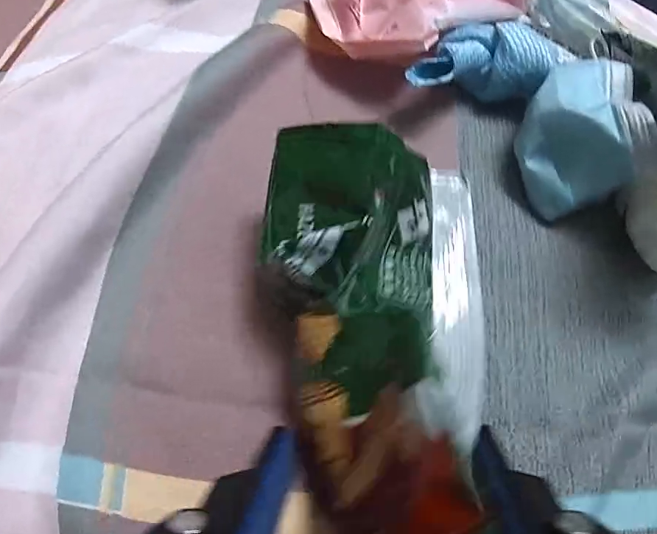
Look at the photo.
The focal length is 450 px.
How far from point (543, 211) is point (436, 453), in millimetres? Answer in a sentence.
The 3D distance between point (436, 453) and point (543, 211) comes to 121 mm.
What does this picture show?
A gripper is reaching around a snack packet on a patterned cloth, with several crumpled items lying near the top right.
In terms of depth, which comes first from the camera: the green snack bag at (361, 308) or point (227, 86)? Answer in a sentence.
Between point (227, 86) and the green snack bag at (361, 308), the nearer to the camera turns out to be the green snack bag at (361, 308).
Give me the depth of point (261, 403). I need it in millimetres. Answer in a sentence.
The z-distance from the camera to point (261, 403) is 129 mm.
Give the 3D distance separating point (164, 264) and the green snack bag at (361, 308). I need it in millimetres. Answer in a sentence.
The 3D distance between point (164, 264) and the green snack bag at (361, 308) comes to 74 mm.
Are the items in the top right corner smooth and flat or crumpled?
Crumpled
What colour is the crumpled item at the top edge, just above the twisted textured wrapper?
Pink
